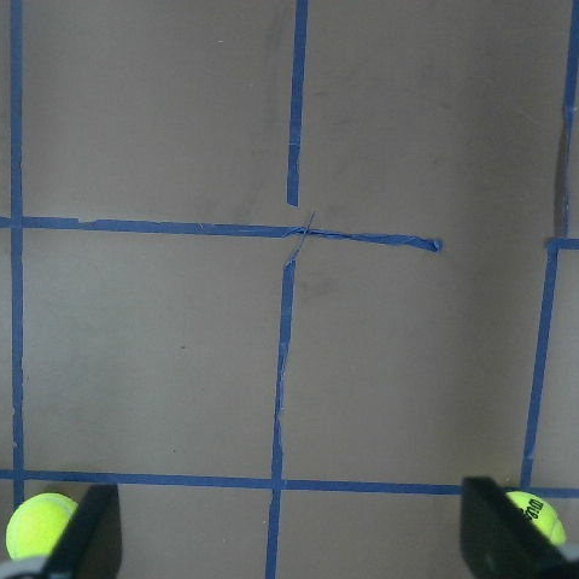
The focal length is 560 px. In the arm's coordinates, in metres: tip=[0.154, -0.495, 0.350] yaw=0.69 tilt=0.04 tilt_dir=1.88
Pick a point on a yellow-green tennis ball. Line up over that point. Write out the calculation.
Yellow-green tennis ball: pixel (536, 509)
Going straight down, the gripper lands at: (256, 327)
Gap right in the picture ~ 0.247 m
Gap up in the picture ~ -0.166 m
Picture right, in the arm's axes = (cos(yaw), sin(yaw)) = (cos(0.69), sin(0.69)) = (0.771, 0.637)
Picture up, in the arm's axes = (-sin(yaw), cos(yaw)) = (-0.637, 0.771)
Move = gap right * picture right + gap up * picture up = 0.247 * (0.771, 0.637) + (-0.166) * (-0.637, 0.771) = (0.296, 0.029) m
Target = tip + move = (0.154, -0.495) + (0.296, 0.029) = (0.450, -0.466) m
Distance to move = sqrt(0.296**2 + 0.029**2) = 0.297 m
Lined up before the move (within 0.02 m)? 0.297 >= 0.02, so no
